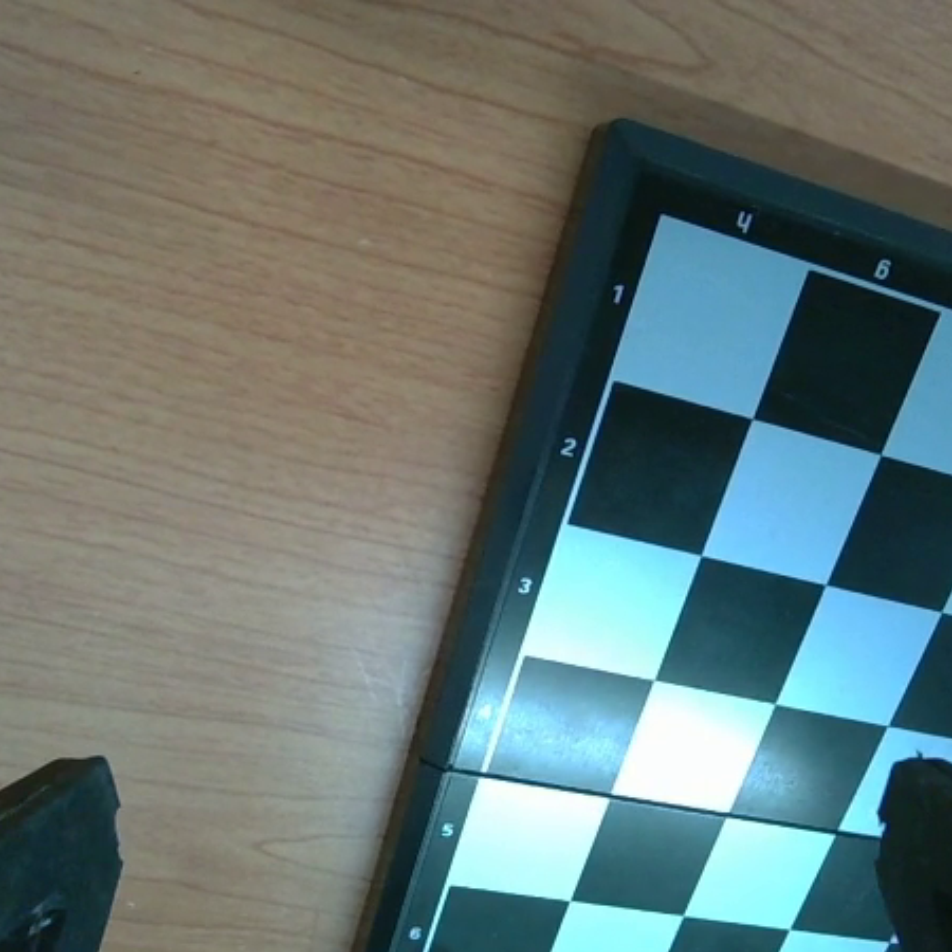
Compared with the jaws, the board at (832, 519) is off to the right.
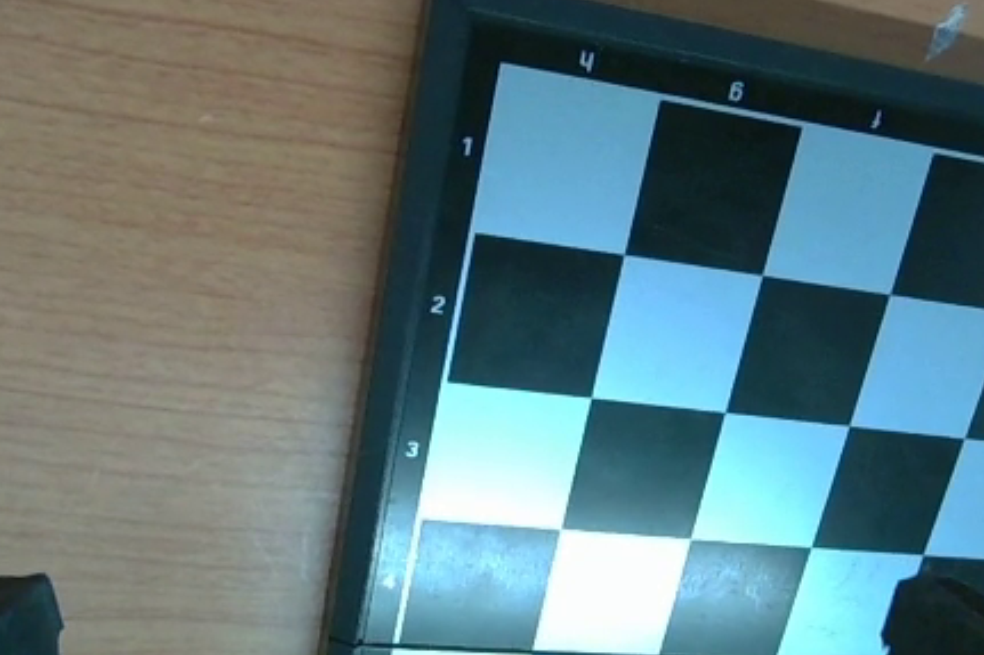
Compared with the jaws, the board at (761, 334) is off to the right.
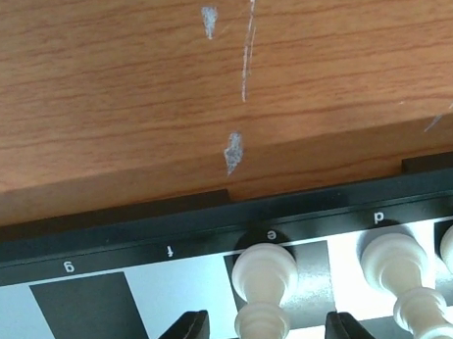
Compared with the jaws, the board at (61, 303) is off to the left.
